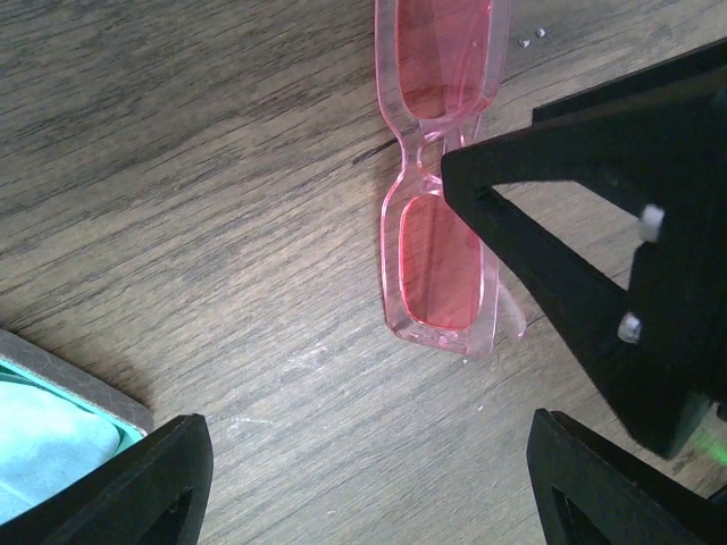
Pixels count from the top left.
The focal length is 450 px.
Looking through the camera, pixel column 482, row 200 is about 0.117 m away.
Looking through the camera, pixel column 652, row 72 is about 0.106 m away.
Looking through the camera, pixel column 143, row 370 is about 0.160 m away.
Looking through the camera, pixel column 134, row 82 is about 0.136 m away.
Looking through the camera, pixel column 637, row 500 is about 0.058 m away.
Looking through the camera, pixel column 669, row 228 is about 0.065 m away.
